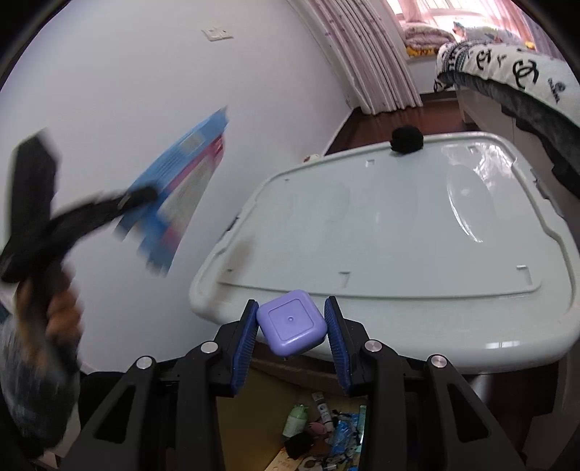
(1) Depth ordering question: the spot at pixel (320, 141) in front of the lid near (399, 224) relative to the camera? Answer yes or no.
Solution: no
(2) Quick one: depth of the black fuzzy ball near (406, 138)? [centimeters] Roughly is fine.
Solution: It's 35 cm away.
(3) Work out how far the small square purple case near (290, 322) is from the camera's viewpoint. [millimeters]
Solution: Estimated at 103 mm.
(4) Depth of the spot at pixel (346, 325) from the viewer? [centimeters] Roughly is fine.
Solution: About 9 cm.
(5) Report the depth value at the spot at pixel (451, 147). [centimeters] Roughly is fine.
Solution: It's about 32 cm away.
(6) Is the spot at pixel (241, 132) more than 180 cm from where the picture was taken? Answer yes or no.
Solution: no
